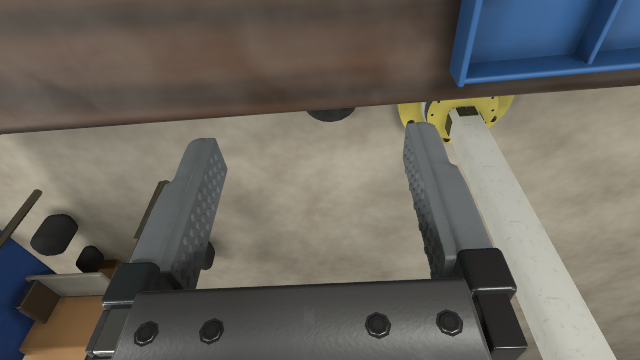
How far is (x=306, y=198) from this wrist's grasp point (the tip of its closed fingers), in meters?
1.37

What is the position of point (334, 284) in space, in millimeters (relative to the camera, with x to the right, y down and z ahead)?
(3, 21, 70)

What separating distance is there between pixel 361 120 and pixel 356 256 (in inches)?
35.29

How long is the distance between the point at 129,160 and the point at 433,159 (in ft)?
4.78

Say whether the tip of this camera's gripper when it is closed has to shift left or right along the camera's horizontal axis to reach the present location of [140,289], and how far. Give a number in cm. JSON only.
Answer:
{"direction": "left", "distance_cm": 3.9}

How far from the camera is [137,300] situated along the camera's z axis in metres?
0.07

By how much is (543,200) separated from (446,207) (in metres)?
1.71

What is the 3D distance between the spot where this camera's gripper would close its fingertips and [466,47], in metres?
0.12

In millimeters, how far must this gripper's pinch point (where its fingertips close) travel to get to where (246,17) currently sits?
110

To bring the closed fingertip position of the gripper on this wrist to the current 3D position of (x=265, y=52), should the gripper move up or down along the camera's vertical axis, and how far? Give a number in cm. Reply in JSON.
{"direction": "up", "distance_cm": 6.6}

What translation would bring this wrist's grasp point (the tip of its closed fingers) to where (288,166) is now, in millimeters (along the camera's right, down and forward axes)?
(-122, -41, 1229)

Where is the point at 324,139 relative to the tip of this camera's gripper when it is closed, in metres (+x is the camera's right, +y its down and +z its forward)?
(0.020, -0.137, 1.130)

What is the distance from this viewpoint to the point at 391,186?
1.44 metres

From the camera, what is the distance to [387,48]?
20.8 cm

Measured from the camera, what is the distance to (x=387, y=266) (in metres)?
1.92

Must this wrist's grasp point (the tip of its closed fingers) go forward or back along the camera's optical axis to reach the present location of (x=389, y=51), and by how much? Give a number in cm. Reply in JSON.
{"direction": "forward", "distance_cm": 8.0}

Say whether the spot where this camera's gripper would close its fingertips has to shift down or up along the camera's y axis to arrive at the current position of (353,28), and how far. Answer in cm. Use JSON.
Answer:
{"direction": "up", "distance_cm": 7.6}

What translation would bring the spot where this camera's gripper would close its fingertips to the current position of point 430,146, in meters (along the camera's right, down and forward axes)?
(0.039, 0.002, -0.019)

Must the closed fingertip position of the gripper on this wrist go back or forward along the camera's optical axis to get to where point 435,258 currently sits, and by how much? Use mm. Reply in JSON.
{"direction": "back", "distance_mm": 40}

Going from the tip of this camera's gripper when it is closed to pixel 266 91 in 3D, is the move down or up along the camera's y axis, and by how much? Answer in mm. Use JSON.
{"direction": "up", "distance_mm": 47}
